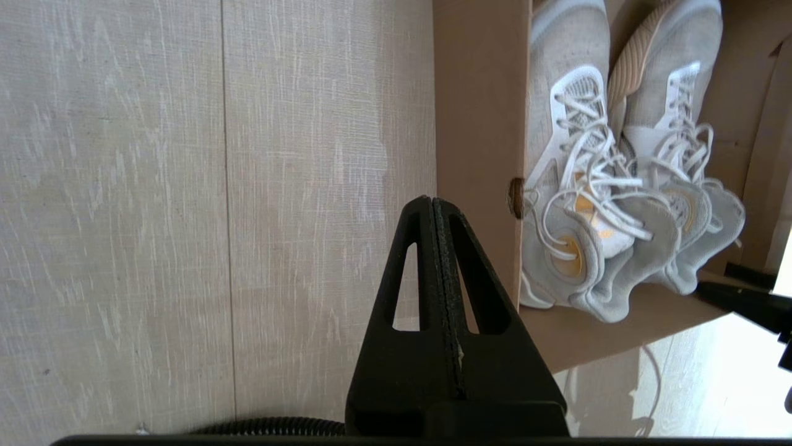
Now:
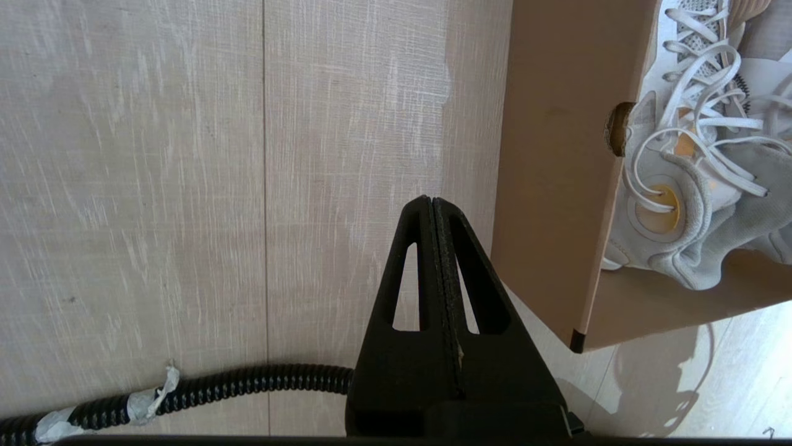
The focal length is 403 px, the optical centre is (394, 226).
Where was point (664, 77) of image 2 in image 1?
[561, 147]
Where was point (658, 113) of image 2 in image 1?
[559, 177]
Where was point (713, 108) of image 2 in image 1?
[602, 170]
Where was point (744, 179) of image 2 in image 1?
[633, 227]
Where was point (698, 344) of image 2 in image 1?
[642, 372]
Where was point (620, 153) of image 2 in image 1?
[520, 217]
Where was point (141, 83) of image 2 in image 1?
[118, 176]
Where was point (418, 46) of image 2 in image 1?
[358, 131]
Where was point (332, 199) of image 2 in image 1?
[290, 263]
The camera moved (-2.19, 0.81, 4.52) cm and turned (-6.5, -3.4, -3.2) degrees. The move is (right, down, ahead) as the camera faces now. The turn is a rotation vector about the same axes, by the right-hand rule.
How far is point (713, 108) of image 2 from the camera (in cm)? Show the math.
In image 1: (602, 170)
Lens distortion: small
With the camera's turn undone = (602, 170) rotated by (6.5, 3.4, 3.2) degrees = (643, 133)
Parallax in x = 643 - 713 = -70 px
Pixels from centre = 643 - 394 = 249 px
Depth = (focal length * move right - pixels from centre * move ahead) / parallax = (403 * (-2.19) - 249 * 4.52) / (-70) = (-882.57 - 1125.48) / (-70) = -2008.05 / (-70) = 28.7 cm
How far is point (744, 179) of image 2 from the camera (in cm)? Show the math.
In image 1: (633, 227)
Lens distortion: small
With the camera's turn undone = (633, 227) rotated by (6.5, 3.4, 3.2) degrees = (669, 195)
Parallax in x = 669 - 744 = -75 px
Pixels from centre = 669 - 394 = 275 px
Depth = (focal length * move right - pixels from centre * move ahead) / parallax = (403 * (-2.19) - 275 * 4.52) / (-75) = (-882.57 - 1243) / (-75) = -2125.57 / (-75) = 28.3 cm
